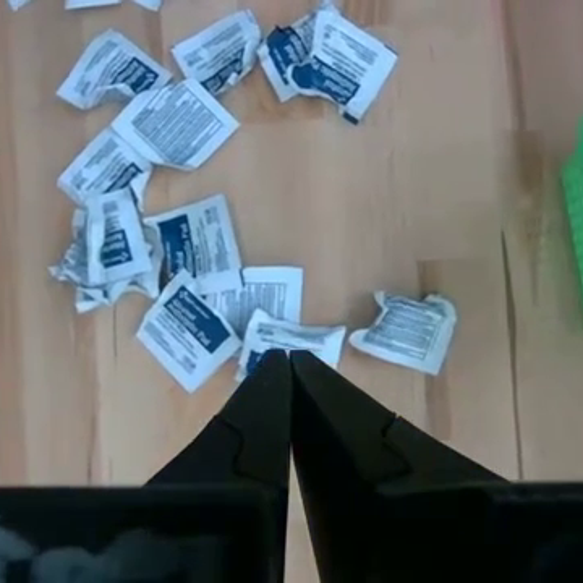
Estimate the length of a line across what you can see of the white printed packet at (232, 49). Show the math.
Physical size ~ 4.7 cm
Endpoints: (186, 75), (261, 33)
Size in the image = sqrt((261 - 186)**2 + (75 - 33)**2) = 86 px
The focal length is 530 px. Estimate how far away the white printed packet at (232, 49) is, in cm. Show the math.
Distance from the camera = focal length * physical size / size in the image = 530 * 4.7 / 86 = 29.0 cm
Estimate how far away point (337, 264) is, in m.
0.291
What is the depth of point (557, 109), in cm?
27.6
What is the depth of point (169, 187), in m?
0.296
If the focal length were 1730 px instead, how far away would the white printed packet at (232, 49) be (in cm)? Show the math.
Distance from the camera = focal length * physical size / size in the image = 1730 * 4.7 / 86 = 94.5 cm
